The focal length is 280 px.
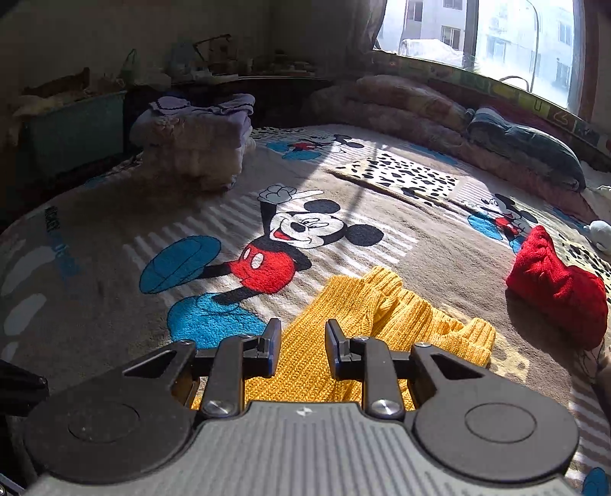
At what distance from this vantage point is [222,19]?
132.7cm

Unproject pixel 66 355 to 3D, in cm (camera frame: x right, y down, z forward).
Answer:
(-24.5, 10.1, 20.7)

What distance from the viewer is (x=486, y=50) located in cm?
101.5

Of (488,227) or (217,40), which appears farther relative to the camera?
(217,40)

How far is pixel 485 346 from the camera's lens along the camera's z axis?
0.238m

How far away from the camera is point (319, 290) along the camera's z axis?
31.9cm

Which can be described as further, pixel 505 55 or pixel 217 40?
pixel 217 40

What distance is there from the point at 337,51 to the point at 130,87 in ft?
4.101

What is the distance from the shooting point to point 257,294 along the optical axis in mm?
304

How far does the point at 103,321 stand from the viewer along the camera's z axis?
0.250 m

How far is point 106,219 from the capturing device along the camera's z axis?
41.4cm

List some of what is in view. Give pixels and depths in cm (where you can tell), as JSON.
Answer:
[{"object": "red knitted garment", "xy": [553, 286]}, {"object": "sweater", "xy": [386, 320], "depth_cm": 27.6}]

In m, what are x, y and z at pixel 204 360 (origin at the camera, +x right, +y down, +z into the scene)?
(-0.033, 0.035, 0.088)

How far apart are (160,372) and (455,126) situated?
127.9 centimetres

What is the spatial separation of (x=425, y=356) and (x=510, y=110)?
1581 millimetres

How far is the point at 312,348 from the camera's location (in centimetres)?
20.9

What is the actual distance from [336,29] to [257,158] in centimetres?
143.0

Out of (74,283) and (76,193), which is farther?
(76,193)
